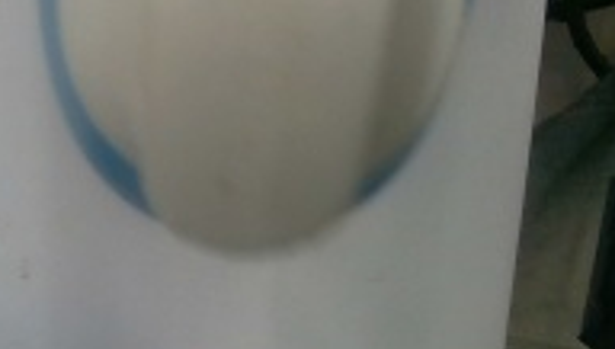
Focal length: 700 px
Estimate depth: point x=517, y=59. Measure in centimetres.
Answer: 29.8
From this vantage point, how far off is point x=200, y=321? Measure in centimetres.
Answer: 32.3
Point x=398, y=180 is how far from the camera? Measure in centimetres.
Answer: 30.9
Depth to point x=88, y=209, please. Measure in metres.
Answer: 0.302
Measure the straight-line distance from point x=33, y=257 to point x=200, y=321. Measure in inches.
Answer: 3.3
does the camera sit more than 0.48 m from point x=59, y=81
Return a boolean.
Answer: false
